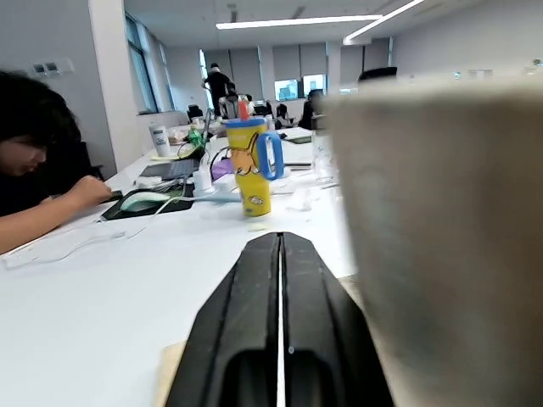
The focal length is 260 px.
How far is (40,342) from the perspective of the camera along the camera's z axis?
0.970 ft

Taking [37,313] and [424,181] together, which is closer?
[424,181]

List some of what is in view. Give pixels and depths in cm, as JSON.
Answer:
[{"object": "yellow tumbler", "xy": [255, 165], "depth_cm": 53.6}]

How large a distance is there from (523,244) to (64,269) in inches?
22.96

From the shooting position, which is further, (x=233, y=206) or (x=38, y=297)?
(x=233, y=206)

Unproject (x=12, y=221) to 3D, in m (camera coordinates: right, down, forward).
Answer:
(-0.556, 0.001, 0.534)

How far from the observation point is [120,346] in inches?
11.14

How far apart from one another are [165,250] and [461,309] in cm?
48.6

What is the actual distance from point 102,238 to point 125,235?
0.147 ft

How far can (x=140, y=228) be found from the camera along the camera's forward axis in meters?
0.578

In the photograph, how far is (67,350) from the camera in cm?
28.3

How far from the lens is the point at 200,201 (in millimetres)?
722

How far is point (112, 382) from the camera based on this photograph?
0.800ft

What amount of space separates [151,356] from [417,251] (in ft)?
0.965

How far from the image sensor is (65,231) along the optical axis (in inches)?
23.56

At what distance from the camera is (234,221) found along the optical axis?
568mm

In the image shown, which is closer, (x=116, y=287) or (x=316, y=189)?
(x=116, y=287)

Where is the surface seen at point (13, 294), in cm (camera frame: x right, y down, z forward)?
(-40.4, 11.2, 38.8)
